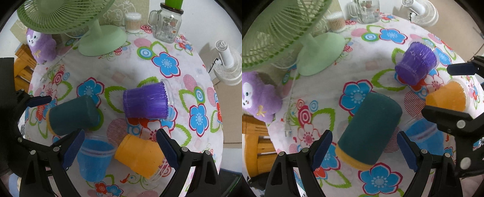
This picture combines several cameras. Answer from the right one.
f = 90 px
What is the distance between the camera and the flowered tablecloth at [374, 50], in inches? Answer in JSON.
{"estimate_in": 8.2}
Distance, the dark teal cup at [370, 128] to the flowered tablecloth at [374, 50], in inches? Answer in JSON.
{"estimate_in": 7.7}
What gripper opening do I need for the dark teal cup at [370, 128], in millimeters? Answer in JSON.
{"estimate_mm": 64}
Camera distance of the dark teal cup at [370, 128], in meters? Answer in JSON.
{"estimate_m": 0.118}
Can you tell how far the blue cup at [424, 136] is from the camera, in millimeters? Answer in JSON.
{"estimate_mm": 150}
